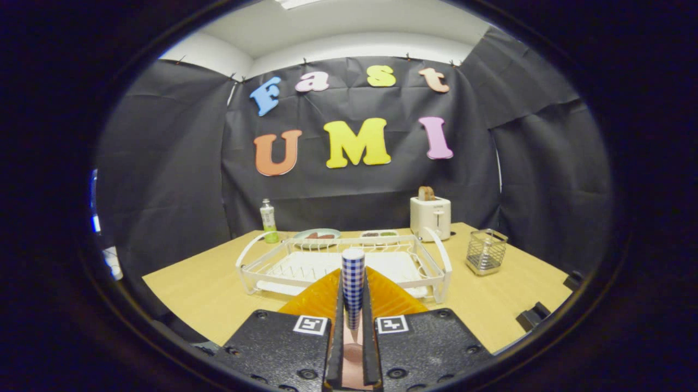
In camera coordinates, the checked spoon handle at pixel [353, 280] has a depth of 9.6 centimeters.
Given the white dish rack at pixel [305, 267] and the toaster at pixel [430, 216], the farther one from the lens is the toaster.
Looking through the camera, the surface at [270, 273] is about 37.9 centimeters away.
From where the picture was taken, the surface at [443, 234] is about 55.7 centimeters away.
